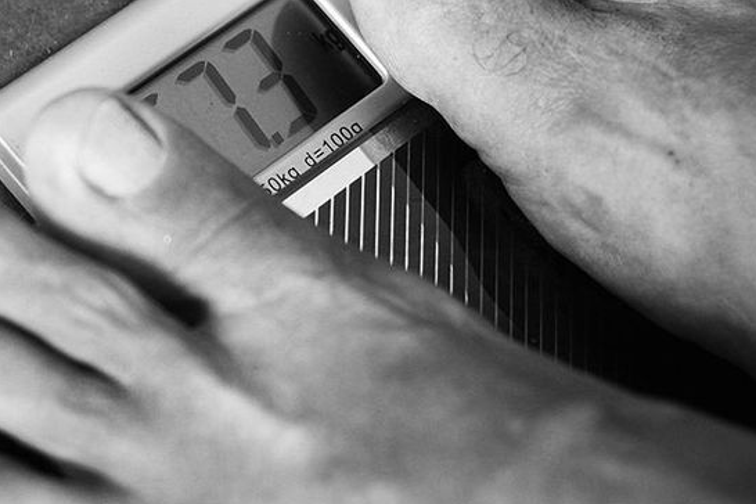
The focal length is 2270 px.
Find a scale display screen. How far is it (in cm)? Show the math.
Pixel: (263, 82)
Edge pixels: (157, 108), (359, 53)
Size in the image = √((359 − 157)² + (108 − 53)²) = 209 px
True size ≈ 5.0 cm
Depth = focal length × true size ÷ size in the image = 2270 × 5.0 ÷ 209 = 54.3 cm
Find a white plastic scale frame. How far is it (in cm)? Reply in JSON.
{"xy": [195, 22], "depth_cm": 54.7}
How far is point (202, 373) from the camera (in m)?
0.488
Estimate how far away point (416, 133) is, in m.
0.549
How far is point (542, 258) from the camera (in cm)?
54.0
